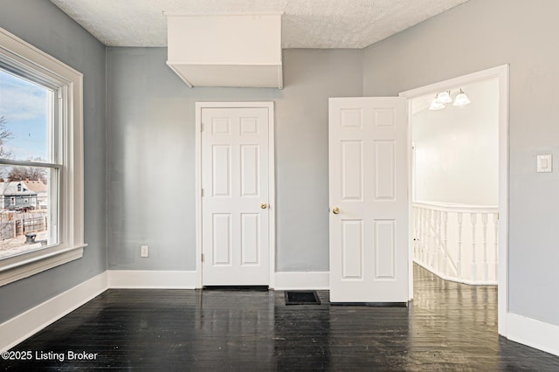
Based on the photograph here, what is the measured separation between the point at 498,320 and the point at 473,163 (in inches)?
123

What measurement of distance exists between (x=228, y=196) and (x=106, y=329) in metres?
1.62

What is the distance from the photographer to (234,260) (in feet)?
10.8

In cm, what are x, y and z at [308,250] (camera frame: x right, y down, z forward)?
(33, 73, 331)

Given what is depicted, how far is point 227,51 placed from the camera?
2596mm

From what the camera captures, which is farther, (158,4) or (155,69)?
(155,69)

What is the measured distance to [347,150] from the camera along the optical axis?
112 inches

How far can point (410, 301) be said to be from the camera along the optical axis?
292 centimetres

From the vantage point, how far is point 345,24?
279cm

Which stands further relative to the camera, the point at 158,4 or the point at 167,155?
the point at 167,155

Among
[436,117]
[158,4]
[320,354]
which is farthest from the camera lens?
[436,117]

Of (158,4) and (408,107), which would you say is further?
(408,107)

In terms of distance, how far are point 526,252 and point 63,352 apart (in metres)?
3.45

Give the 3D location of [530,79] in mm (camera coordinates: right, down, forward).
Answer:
(1856, -785, 2154)

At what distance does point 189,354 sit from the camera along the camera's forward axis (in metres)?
2.03

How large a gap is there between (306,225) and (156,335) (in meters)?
1.79

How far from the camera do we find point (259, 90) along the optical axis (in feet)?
10.8

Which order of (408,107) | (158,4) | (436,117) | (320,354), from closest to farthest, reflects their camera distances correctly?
1. (320,354)
2. (158,4)
3. (408,107)
4. (436,117)

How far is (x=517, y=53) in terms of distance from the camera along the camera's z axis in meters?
2.20

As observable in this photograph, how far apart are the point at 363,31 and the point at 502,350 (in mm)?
2948

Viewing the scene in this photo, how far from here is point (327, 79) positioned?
10.8 ft

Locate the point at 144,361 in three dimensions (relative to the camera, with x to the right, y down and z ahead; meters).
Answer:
(-0.91, 1.18, 1.96)

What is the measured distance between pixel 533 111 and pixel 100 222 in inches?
160
